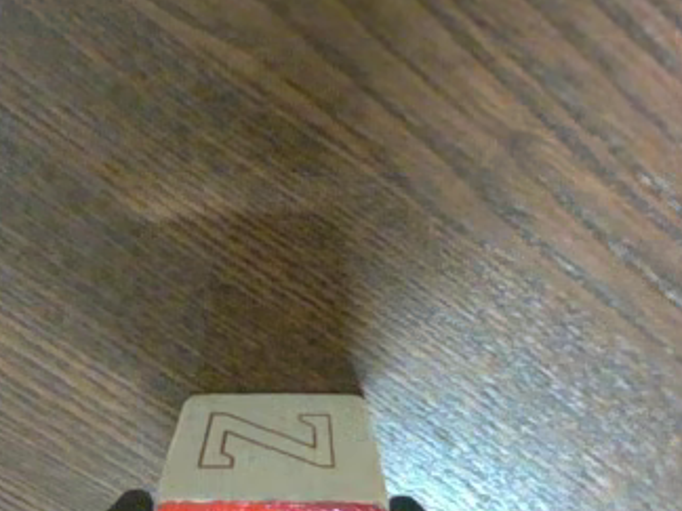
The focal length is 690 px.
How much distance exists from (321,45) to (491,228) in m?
0.038

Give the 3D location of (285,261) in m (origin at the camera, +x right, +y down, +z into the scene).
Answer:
(-0.009, 0.001, 0.108)

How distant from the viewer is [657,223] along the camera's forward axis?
0.369 ft

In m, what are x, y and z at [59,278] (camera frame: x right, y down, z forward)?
(-0.046, 0.004, 0.106)

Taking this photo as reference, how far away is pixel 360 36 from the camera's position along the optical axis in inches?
4.00

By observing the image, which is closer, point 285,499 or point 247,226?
point 285,499

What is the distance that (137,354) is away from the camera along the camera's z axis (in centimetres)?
11.0

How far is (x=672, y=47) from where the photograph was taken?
0.106m

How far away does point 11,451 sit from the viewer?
0.112 metres

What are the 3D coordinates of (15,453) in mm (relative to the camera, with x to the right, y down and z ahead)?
(-57, 35, 112)

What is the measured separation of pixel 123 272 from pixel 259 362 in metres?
0.027

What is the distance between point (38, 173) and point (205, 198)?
26mm

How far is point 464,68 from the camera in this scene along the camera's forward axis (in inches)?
4.11

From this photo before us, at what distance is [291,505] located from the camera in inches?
3.28

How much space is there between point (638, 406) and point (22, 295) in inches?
4.10

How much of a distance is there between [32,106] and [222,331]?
0.046 m

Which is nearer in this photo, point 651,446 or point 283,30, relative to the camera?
point 283,30

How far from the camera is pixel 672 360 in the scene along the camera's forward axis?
0.118 m

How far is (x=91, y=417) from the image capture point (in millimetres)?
112

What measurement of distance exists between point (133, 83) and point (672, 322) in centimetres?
9.4
